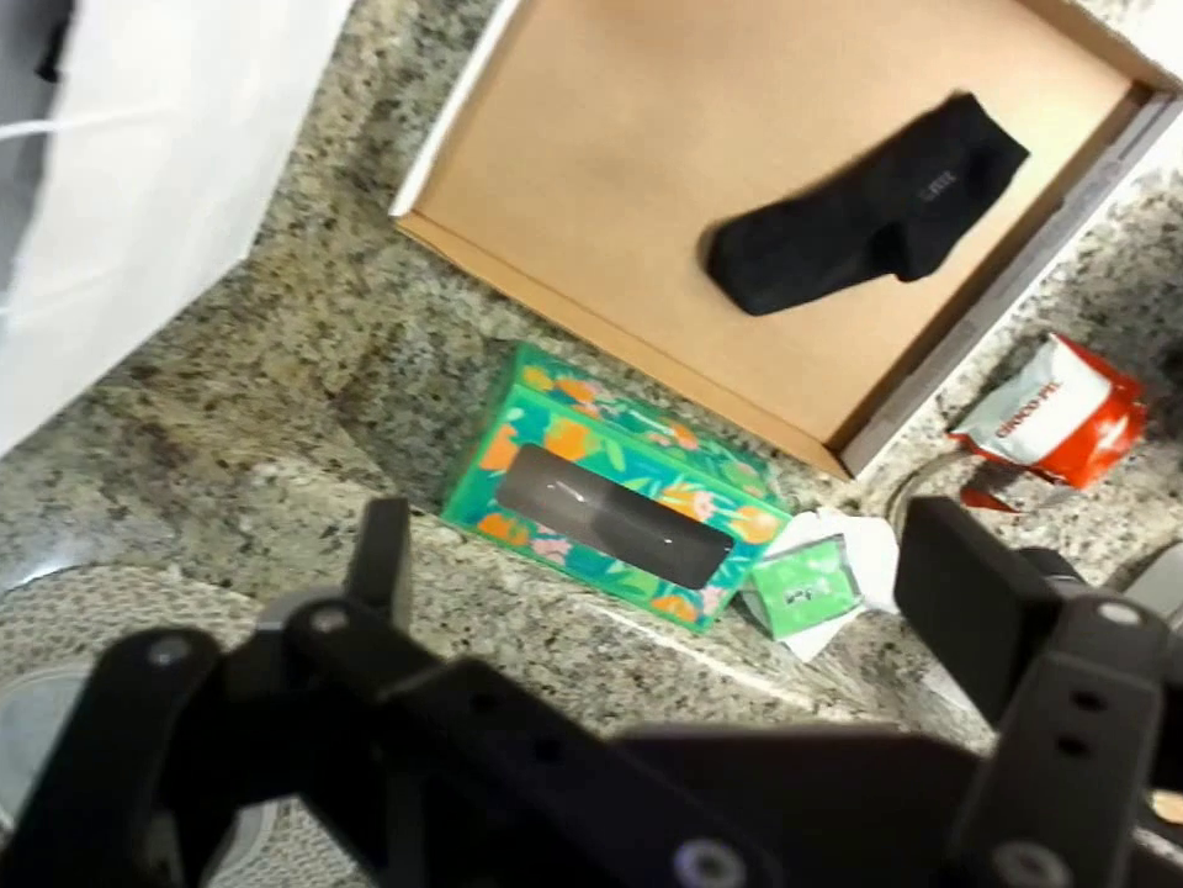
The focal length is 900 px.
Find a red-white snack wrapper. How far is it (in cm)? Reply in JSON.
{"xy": [1060, 415], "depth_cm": 65.0}
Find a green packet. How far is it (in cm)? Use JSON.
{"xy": [806, 586], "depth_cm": 72.8}
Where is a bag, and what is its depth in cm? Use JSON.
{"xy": [180, 211], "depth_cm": 47.4}
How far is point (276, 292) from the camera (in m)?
0.696
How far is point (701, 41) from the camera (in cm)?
60.0
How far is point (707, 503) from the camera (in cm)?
64.9
